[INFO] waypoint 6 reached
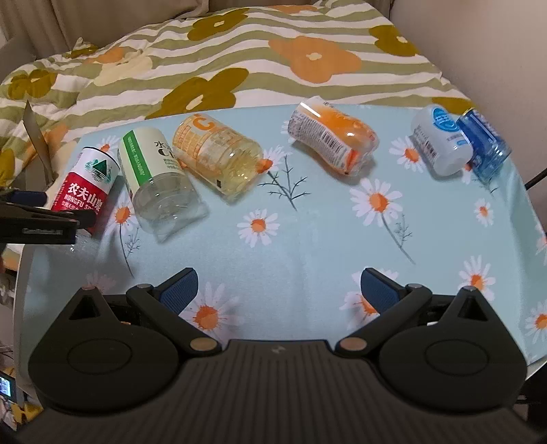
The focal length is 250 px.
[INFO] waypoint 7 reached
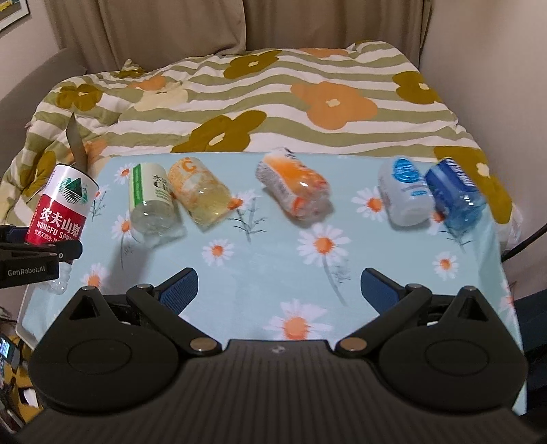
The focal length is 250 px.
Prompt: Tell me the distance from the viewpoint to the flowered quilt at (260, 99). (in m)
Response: about 0.766m

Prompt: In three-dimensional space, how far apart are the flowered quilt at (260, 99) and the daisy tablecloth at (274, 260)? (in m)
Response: about 0.632m

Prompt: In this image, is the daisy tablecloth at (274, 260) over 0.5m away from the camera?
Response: no

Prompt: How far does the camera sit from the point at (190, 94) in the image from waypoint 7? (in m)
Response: about 0.942m

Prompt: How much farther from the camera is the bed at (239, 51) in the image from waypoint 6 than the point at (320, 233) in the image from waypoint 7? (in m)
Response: 0.327m

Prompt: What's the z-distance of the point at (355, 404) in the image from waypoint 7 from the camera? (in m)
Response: about 0.037m

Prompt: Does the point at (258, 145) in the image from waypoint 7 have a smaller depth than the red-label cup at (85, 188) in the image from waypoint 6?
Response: no

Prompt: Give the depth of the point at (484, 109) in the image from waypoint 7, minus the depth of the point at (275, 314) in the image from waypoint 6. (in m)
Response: 0.409m

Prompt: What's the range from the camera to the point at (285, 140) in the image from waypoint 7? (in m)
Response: about 0.646m

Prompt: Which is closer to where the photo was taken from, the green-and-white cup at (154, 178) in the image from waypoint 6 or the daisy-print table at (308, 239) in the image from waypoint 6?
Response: the green-and-white cup

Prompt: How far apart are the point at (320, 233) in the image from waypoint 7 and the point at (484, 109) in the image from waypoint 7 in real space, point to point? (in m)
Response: about 0.840m

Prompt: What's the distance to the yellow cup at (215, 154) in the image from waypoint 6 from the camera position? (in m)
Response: about 0.228m

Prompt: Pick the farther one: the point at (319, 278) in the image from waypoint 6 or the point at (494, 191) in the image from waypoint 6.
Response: the point at (494, 191) in the image from waypoint 6

